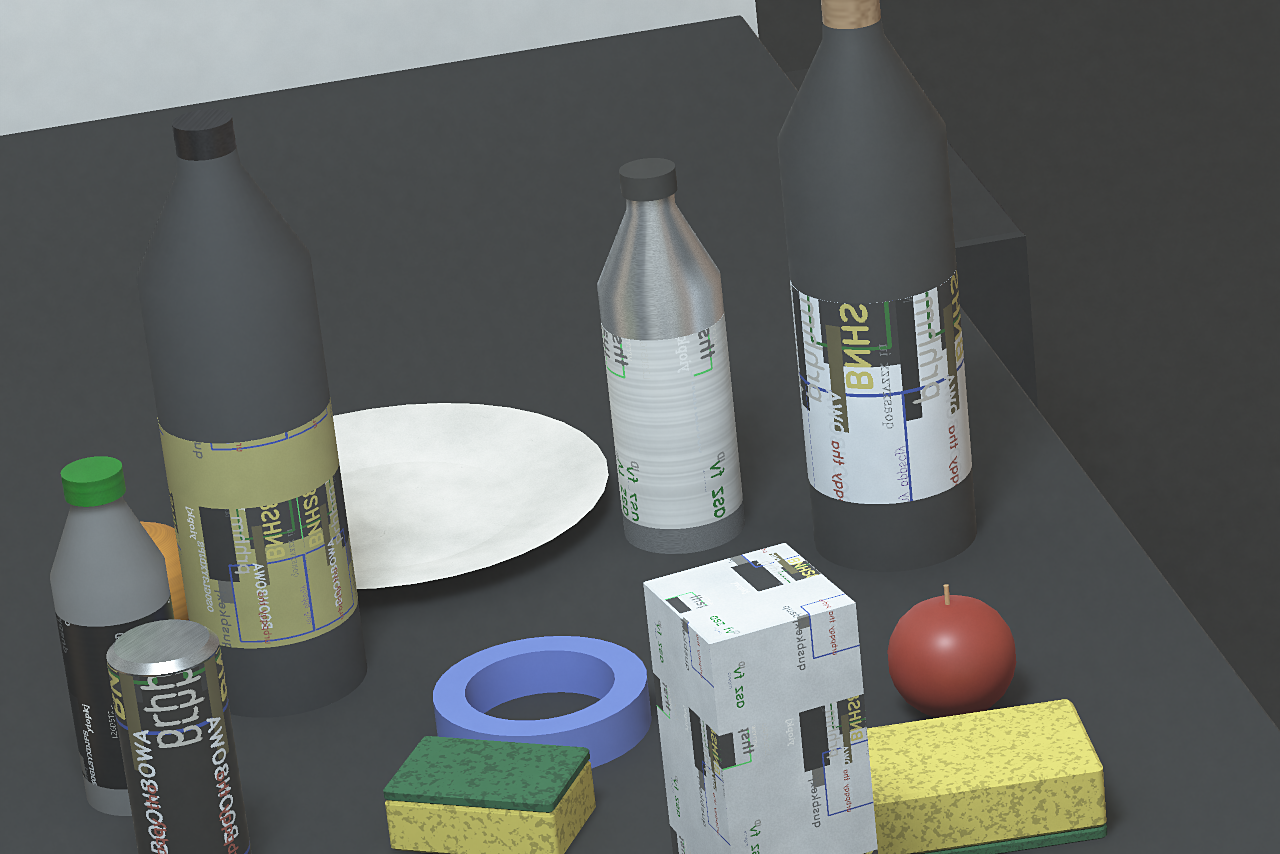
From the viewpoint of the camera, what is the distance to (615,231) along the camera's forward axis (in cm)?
293.8

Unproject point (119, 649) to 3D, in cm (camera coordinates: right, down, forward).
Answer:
(-24.3, 10.4, 214.6)

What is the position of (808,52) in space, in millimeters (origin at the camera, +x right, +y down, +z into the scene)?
(220, -489, 6013)

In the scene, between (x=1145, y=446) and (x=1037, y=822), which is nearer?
(x=1037, y=822)

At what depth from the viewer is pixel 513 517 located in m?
2.55

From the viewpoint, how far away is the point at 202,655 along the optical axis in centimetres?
213.7

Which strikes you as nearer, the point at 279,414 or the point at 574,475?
the point at 279,414

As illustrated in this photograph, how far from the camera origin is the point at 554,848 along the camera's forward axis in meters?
2.19

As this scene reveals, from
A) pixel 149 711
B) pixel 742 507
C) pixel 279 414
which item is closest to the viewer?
pixel 149 711

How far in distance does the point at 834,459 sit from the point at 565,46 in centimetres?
90.6

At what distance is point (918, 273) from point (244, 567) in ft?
1.25

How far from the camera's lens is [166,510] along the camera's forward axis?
261.2cm

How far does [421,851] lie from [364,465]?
45.6 cm

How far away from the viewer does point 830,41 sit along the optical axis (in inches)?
92.97

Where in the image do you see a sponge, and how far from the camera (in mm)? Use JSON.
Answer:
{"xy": [986, 782], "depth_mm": 2145}

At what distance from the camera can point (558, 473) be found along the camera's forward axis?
257.7cm

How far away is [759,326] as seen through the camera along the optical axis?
9.094 feet

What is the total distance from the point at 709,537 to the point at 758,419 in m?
0.17
